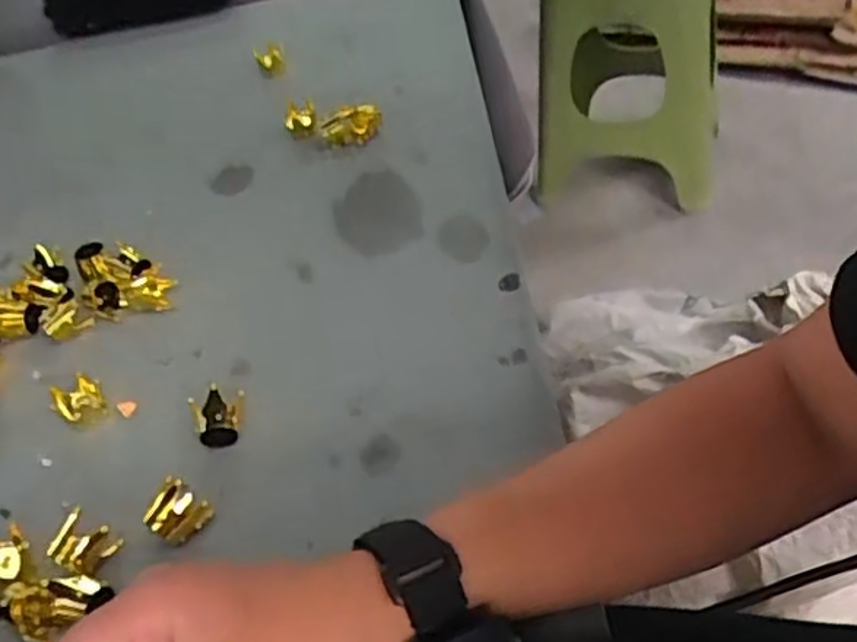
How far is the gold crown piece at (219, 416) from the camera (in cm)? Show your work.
Endpoints: (213, 384), (213, 449)
True size ≈ 3.5 cm
Size in the image = 449 - 384 = 65 px
Focal length ≈ 860 px
Depth = focal length × true size / size in the image = 860 × 3.5 / 65 = 46.3 cm
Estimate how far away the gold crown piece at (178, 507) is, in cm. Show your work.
Endpoints: (155, 495), (202, 530)
True size ≈ 2.8 cm
Size in the image = √((202 - 155)² + (530 - 495)²) = 59 px
Depth = focal length × true size / size in the image = 860 × 2.8 / 59 = 40.8 cm
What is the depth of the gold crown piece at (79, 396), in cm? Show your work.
Endpoints: (53, 410), (100, 386)
True size ≈ 3.0 cm
Size in the image = √((100 - 53)² + (410 - 386)²) = 53 px
Depth = focal length × true size / size in the image = 860 × 3.0 / 53 = 48.7 cm
